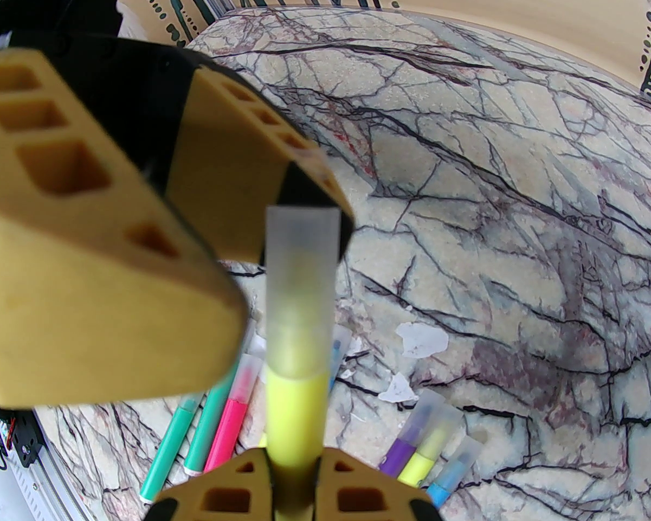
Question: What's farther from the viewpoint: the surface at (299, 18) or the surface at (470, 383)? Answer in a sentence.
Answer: The surface at (299, 18) is more distant.

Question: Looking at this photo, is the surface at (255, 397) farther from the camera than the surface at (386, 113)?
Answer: No.

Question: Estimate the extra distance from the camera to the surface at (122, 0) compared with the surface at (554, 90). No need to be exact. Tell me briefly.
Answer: About 176 mm further away.

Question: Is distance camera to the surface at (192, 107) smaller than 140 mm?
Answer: Yes.

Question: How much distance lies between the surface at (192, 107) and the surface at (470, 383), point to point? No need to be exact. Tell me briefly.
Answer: ~214 mm

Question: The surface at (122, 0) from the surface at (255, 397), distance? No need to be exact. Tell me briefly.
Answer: approx 700 mm

